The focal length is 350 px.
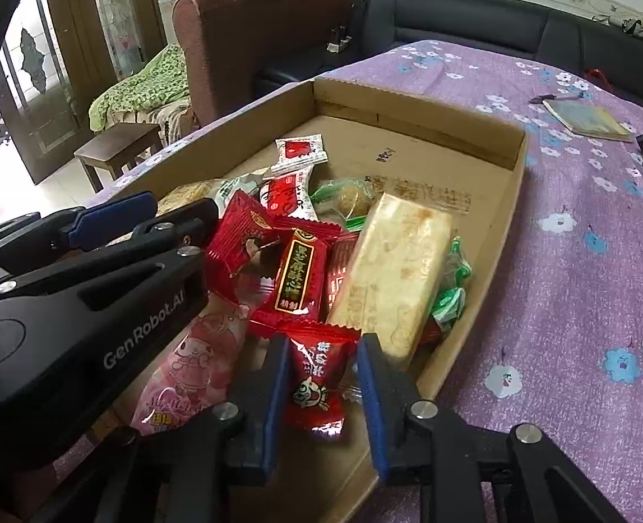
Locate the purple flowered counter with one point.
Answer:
[636,280]

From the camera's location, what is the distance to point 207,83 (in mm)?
1118

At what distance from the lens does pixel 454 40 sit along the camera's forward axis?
3.701 ft

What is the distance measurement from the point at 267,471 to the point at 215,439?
13mm

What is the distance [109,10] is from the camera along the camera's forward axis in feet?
6.329

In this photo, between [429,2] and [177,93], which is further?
[177,93]

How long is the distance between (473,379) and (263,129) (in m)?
0.247

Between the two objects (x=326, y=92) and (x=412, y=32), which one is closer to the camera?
(x=326, y=92)

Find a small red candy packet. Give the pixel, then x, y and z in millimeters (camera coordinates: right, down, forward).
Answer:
(319,372), at (-1, 38, 116)

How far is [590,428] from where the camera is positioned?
0.107m

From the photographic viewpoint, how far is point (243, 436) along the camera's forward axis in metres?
0.072

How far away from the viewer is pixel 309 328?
0.123m

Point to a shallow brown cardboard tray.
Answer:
(506, 207)

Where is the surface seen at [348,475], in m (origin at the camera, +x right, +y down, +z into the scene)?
(0.010, 0.081, 0.112)

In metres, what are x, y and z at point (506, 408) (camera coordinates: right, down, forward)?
(0.080, 0.064, 0.124)

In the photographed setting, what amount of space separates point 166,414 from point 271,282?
0.076 meters

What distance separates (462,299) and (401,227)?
39 millimetres

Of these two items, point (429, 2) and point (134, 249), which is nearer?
point (134, 249)

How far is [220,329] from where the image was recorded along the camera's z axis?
139 mm

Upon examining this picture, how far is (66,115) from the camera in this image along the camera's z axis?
2.105m
